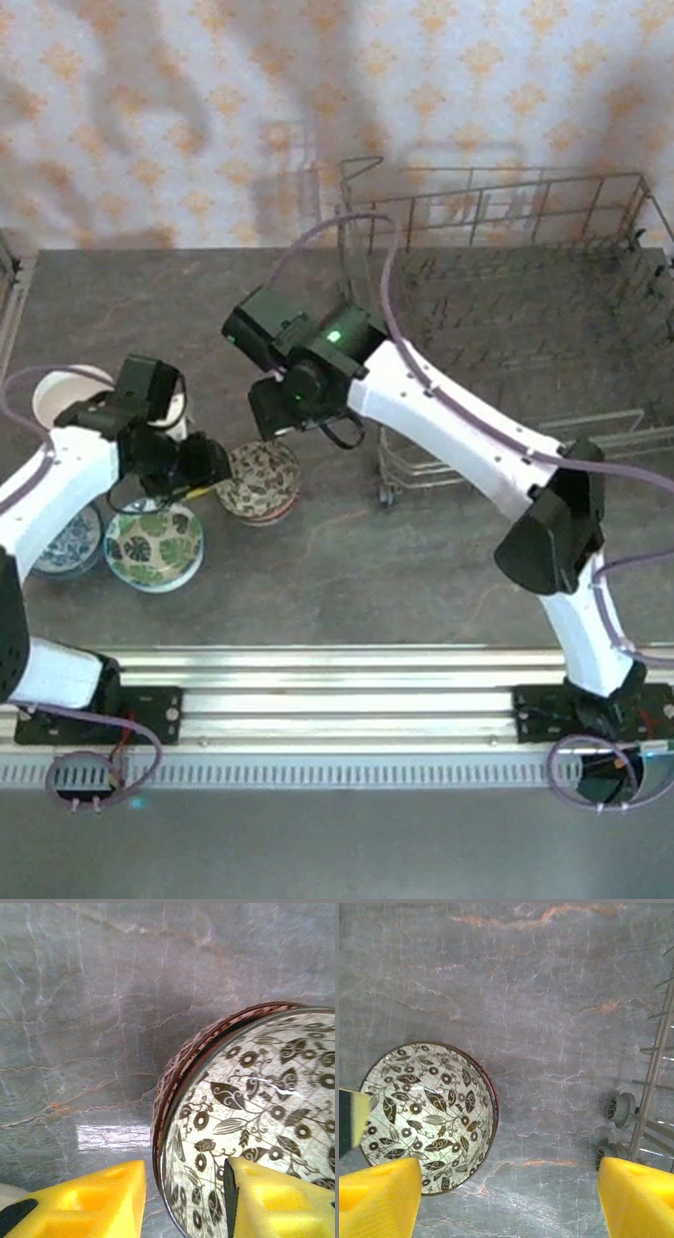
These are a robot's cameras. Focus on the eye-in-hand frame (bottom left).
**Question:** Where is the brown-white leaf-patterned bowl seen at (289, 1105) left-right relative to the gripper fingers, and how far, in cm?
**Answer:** right 6.1

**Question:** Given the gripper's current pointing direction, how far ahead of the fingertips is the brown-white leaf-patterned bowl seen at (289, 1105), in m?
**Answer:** 0.067

